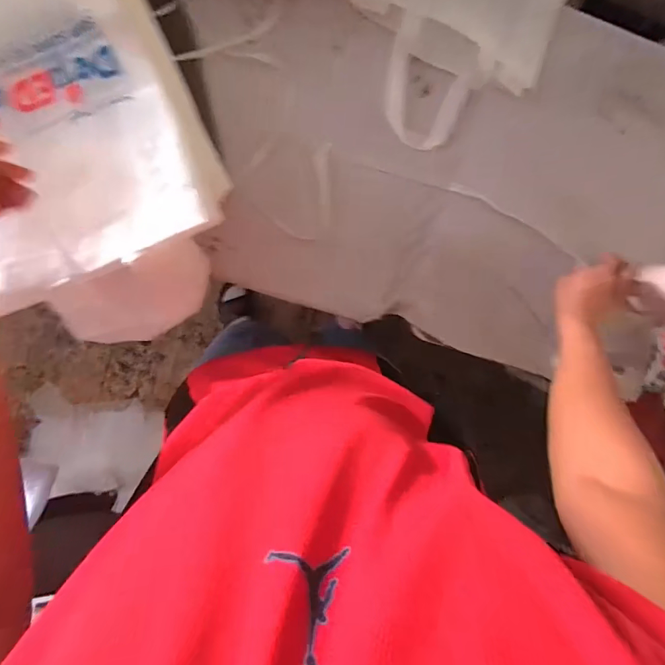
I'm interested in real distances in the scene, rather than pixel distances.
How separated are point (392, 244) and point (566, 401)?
326 millimetres

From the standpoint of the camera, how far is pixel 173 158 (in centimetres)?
41.1

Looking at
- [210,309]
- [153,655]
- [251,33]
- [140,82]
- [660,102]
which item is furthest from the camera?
[210,309]

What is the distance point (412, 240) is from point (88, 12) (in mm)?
502

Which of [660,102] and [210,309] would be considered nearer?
[660,102]

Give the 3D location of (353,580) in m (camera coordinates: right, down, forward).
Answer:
(0.009, 0.118, 0.221)

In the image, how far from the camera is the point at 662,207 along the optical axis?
65.7 cm

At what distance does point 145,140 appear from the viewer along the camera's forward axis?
40.8 cm

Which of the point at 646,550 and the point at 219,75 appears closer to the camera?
the point at 646,550

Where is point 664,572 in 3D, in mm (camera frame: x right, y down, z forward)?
(202, 142, 280)

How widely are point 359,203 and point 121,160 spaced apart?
0.343m

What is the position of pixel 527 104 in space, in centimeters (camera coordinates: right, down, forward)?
(29.8, -35.4, 60.1)

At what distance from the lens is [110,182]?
1.379 ft

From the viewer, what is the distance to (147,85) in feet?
1.324

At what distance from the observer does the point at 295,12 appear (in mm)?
533

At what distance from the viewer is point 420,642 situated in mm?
187

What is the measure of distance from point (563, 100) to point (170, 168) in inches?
23.20

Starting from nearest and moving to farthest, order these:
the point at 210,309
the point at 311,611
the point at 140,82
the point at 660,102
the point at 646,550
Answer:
the point at 311,611
the point at 646,550
the point at 140,82
the point at 660,102
the point at 210,309

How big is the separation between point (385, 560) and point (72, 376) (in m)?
1.364

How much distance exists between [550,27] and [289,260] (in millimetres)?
515

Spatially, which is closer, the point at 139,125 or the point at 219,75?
the point at 139,125

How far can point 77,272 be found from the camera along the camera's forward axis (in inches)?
17.87

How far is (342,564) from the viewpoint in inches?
9.09
